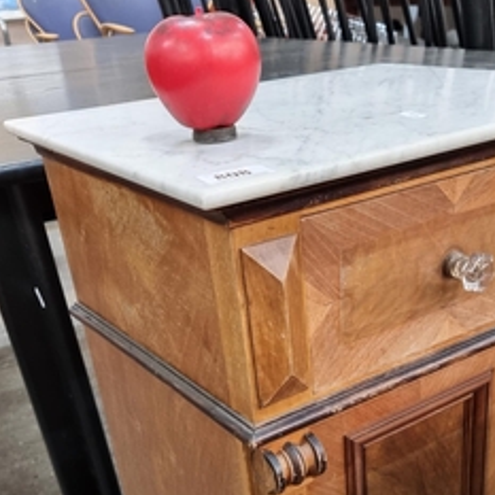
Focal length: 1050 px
### distance from camera to the red apple ornament at x=205, y=71? In cm, please. Just the number.
89.3

### Exceeds 7 cm in width: the red apple ornament at x=205, y=71? Yes or no?
yes

